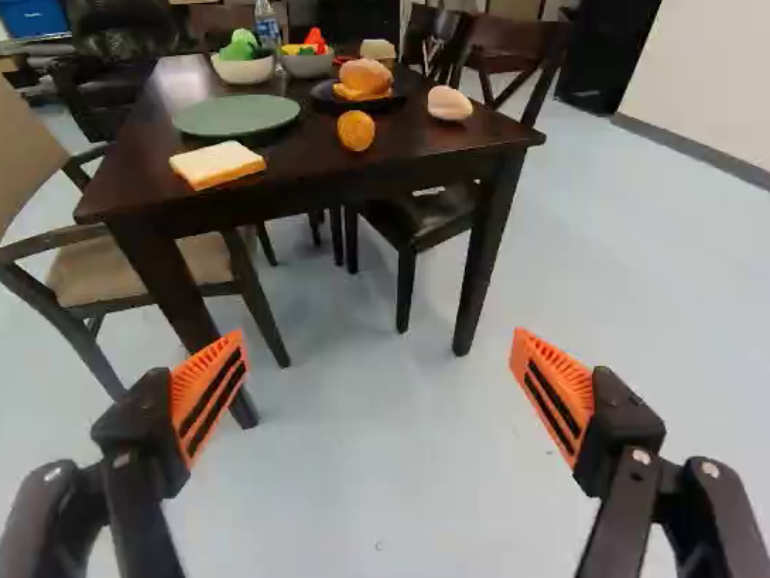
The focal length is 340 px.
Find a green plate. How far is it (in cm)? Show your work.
Pixel: (250, 113)
Endpoints: (174, 124), (299, 108)
Apparent size = sqrt((299 - 174)**2 + (124 - 108)**2) = 126 px
Actual size ~ 24.4 cm
Distance from the camera = focal length * actual size / apparent size = 340 * 24.4 / 126 = 65.8 cm
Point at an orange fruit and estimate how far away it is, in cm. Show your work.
Pixel: (355, 125)
Endpoints: (338, 130), (375, 130)
Apparent size = 375 - 338 = 37 px
Actual size ~ 6.4 cm
Distance from the camera = focal length * actual size / apparent size = 340 * 6.4 / 37 = 58.8 cm
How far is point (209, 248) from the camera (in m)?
0.794
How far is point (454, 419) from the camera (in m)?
0.967
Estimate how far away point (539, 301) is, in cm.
131.0
